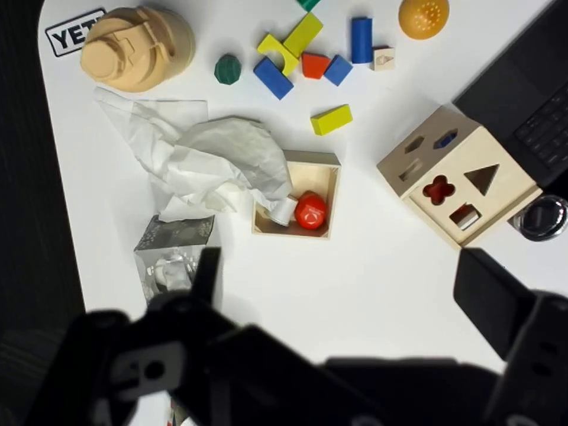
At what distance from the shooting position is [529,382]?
3.29 inches

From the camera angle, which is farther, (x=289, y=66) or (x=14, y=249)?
(x=14, y=249)

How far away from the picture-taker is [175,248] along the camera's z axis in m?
0.64

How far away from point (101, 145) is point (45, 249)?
1.12 metres

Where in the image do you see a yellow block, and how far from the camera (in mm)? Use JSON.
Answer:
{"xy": [332, 120], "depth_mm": 694}

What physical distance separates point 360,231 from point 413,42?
1.043ft

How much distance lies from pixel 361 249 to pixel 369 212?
0.07m

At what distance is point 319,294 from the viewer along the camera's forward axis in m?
0.84

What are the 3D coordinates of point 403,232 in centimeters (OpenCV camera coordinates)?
(21.3, 3.5, 79.2)

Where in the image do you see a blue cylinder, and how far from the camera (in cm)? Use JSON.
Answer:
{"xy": [361, 40], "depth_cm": 63.5}

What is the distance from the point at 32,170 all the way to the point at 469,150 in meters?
1.44

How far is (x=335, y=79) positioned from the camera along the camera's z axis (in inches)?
26.09

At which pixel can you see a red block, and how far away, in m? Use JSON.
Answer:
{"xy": [315, 65], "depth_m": 0.641}

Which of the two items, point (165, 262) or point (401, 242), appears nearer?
point (165, 262)

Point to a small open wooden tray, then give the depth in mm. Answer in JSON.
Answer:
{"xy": [293, 229], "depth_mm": 729}

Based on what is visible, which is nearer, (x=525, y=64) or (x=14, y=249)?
(x=525, y=64)

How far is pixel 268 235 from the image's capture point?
0.72 meters

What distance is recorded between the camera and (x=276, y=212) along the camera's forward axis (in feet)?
2.34

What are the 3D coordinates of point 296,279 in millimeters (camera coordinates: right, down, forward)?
(23, 127, 827)

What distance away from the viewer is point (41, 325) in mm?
1766

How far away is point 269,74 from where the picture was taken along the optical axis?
643 mm
